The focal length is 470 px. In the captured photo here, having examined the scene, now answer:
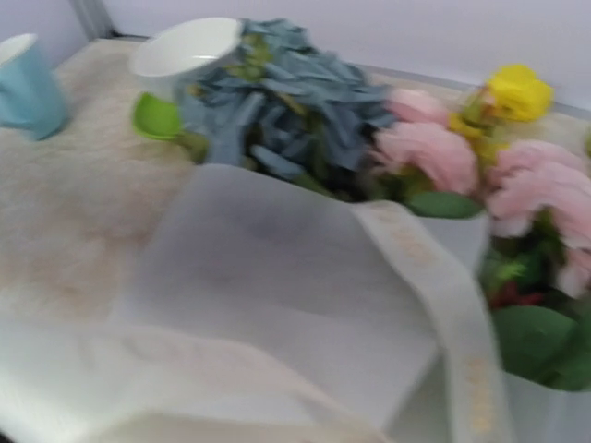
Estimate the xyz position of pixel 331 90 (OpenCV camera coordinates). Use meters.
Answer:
(0.027, -0.086, 0.304)

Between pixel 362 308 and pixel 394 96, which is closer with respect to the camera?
pixel 362 308

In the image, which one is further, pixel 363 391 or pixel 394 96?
pixel 394 96

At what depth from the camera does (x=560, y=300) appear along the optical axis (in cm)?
22.4

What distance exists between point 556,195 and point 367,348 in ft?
0.414

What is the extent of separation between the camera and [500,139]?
14.32 inches

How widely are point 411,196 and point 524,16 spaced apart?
227 millimetres

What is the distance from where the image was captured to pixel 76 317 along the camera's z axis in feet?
1.103

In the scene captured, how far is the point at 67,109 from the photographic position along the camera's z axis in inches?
21.59

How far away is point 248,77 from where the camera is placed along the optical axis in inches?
13.78

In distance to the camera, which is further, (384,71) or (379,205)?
(384,71)

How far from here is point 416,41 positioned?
0.455 m

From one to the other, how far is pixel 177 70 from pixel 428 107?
0.957 ft

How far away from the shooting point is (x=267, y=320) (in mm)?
240

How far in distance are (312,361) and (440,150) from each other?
0.492 feet

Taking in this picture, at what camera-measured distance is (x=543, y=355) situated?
20.1 cm

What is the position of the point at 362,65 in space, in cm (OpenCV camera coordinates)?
(8.1, -17.8, 51.5)

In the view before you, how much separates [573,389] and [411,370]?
0.280ft

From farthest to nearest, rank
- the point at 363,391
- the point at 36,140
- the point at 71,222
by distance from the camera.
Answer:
the point at 36,140
the point at 71,222
the point at 363,391

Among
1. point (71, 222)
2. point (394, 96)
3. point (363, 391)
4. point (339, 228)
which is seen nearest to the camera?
point (363, 391)

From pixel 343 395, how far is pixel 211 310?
0.309 feet

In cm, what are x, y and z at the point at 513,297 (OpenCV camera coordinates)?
(10.9, 3.7, 21.5)

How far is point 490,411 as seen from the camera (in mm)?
178
